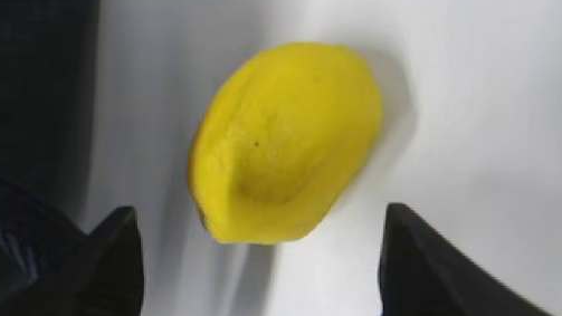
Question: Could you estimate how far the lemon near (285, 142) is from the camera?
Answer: approx. 14.1 cm

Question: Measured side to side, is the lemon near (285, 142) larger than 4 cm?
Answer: yes

